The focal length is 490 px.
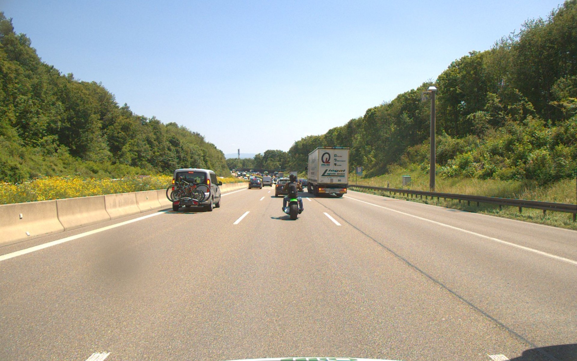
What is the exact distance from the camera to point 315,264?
8.61m

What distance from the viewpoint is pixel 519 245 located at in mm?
11502

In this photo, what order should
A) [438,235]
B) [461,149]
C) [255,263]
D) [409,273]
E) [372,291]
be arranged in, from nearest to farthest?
[372,291] → [409,273] → [255,263] → [438,235] → [461,149]

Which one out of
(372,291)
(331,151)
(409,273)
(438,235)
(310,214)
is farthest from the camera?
(331,151)

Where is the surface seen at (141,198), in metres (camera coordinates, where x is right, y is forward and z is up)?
(-6.54, 20.94, -0.84)

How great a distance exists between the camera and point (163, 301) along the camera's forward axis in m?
6.02

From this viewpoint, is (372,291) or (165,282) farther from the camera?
(165,282)

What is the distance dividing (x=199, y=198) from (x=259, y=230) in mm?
7094

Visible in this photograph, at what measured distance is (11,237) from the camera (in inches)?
420

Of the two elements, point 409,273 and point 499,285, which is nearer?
point 499,285

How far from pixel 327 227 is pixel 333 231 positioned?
3.37 ft

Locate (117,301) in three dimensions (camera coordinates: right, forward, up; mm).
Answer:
(-2173, 6019, -1465)

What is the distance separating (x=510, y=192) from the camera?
1033 inches

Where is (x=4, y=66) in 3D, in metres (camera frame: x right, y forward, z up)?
(-35.01, 58.72, 12.86)

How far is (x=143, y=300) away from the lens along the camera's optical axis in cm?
602

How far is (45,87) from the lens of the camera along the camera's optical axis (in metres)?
74.1

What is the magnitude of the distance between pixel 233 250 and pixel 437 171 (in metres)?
40.0

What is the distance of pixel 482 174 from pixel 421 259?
28854 mm

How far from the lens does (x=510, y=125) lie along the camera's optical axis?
38.9 meters

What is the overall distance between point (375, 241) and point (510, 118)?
30787 mm

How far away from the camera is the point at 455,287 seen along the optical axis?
6.88m

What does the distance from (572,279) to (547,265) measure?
4.15 ft

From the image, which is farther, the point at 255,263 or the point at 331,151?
the point at 331,151
